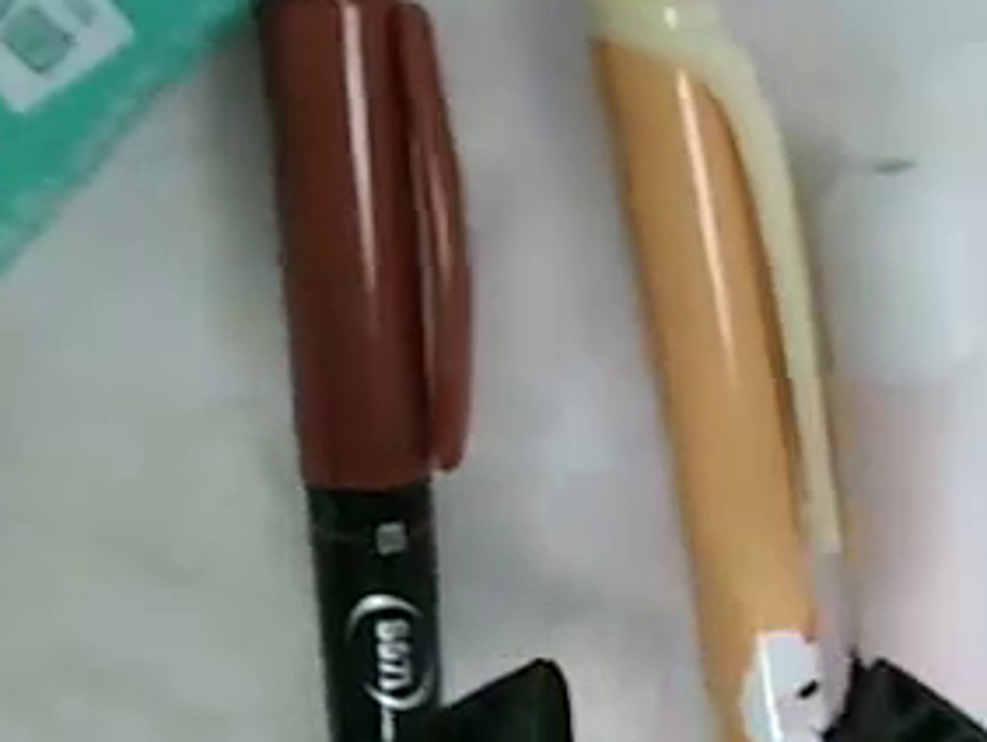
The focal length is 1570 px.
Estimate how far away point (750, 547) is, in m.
0.148
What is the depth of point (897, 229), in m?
0.141
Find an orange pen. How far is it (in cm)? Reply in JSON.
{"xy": [726, 351], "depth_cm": 14.0}
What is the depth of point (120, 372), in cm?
14.5
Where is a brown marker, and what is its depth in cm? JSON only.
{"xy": [369, 246], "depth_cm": 13.1}
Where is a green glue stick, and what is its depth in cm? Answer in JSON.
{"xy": [61, 1], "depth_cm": 11.5}
